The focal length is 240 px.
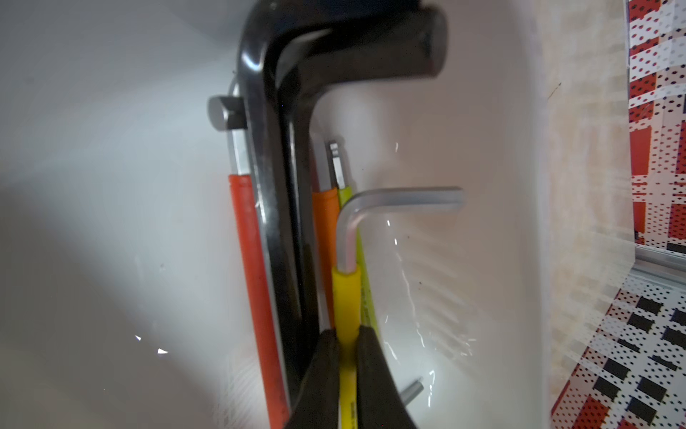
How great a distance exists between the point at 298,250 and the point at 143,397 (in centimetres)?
7.8

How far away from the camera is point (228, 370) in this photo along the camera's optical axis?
10.1cm

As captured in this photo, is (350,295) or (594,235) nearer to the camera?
(350,295)

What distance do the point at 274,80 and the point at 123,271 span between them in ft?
0.24

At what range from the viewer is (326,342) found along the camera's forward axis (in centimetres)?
8.6

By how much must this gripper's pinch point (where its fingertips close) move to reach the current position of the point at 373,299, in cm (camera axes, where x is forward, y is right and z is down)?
(3.6, 1.5, -0.6)

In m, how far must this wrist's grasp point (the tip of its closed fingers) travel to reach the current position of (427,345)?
0.09

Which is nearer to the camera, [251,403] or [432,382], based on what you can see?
[251,403]

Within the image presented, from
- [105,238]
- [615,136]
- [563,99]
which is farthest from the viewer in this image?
[615,136]

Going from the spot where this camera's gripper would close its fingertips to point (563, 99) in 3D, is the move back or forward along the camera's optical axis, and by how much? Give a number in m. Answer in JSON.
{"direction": "forward", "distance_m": 0.093}

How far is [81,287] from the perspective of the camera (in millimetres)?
72

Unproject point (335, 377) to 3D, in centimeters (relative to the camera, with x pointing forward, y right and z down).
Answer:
(7.2, -0.3, 4.6)

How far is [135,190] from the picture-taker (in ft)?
0.24

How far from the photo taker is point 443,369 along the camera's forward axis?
16.4cm

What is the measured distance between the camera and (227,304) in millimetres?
95

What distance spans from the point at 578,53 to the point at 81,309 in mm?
318

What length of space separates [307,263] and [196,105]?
5.9 cm

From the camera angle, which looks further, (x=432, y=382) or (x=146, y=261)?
(x=432, y=382)

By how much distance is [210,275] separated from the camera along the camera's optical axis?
0.295 ft

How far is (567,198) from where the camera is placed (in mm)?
224

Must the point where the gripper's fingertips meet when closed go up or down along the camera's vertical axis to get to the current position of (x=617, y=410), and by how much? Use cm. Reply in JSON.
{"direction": "down", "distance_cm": 21.5}

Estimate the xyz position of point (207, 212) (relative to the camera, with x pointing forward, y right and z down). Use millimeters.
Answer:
(84, -48, 0)

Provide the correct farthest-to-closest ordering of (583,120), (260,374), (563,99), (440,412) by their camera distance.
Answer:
(583,120) → (563,99) → (440,412) → (260,374)

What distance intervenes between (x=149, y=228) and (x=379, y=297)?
4.20 inches

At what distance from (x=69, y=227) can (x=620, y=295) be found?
665mm

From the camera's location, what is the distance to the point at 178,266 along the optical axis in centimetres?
8.4

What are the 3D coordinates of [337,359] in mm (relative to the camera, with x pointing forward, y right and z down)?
(79, -2, 45)
